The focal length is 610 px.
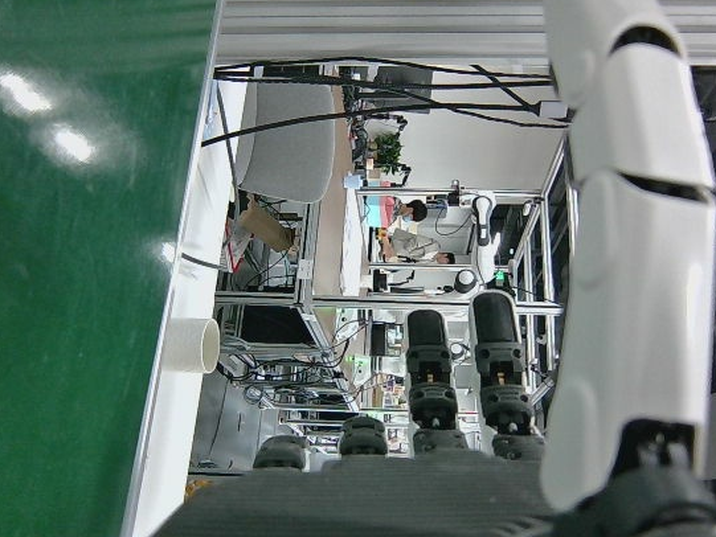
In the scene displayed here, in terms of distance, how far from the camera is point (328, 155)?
1.914 meters

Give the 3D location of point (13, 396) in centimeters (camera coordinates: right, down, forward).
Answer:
(-10.5, 3.9, 18.8)

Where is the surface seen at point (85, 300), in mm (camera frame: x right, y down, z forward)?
(-101, 12, 230)

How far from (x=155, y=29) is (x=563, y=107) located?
1.282 ft

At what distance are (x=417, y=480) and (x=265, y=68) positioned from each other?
0.538m

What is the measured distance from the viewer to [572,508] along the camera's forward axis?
7.7 centimetres

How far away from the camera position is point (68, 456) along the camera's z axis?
224 millimetres

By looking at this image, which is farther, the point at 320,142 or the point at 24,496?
the point at 320,142

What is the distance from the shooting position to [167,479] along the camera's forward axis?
3.338 feet

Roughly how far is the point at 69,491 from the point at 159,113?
0.172m

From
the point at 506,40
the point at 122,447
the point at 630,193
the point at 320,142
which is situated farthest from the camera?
the point at 320,142

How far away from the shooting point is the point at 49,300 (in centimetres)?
20.6

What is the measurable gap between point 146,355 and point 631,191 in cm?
26.2

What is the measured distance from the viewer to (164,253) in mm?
314

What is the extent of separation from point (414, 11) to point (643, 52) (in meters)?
0.509

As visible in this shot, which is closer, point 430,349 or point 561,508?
point 561,508

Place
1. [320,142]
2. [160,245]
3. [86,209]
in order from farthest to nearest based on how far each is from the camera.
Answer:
1. [320,142]
2. [160,245]
3. [86,209]

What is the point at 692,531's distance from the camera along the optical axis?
0.202 feet

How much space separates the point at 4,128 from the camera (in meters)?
0.178

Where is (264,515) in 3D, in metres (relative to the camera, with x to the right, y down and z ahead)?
(-0.013, 0.033, 0.082)

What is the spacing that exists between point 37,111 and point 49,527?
0.459 feet

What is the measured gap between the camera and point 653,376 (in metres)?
0.070

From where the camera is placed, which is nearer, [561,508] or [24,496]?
[561,508]
